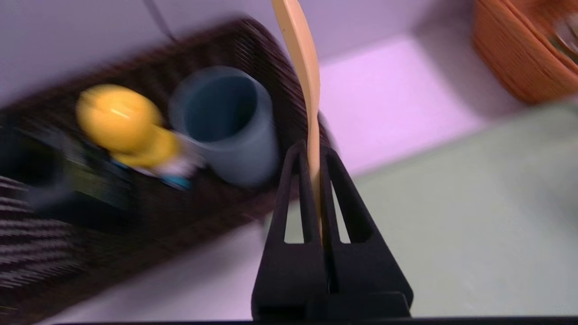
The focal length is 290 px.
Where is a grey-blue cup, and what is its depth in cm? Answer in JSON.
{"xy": [219, 112], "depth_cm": 26.3}
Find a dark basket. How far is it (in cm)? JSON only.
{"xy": [187, 217], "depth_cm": 31.4}
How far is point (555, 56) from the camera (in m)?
0.28
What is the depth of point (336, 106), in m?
0.36
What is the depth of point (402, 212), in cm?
29.6
